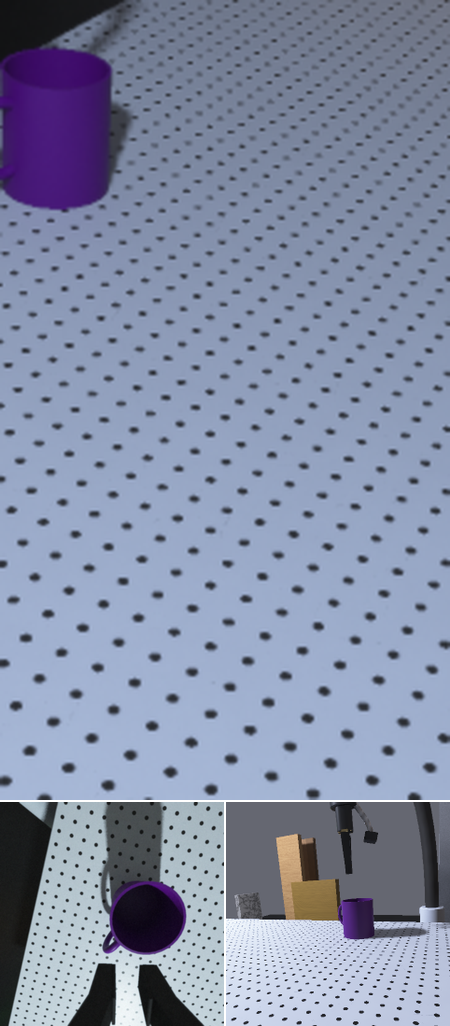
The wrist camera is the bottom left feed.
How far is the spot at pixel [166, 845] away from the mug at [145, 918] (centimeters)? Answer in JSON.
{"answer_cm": 12.6}
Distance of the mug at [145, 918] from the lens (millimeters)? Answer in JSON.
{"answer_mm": 254}
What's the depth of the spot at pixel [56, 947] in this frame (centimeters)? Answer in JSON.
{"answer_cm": 27.6}
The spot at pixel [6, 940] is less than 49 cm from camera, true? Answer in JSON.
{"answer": false}
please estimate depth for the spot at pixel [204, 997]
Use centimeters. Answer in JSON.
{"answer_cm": 29.7}
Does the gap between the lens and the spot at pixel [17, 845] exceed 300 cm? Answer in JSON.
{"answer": false}
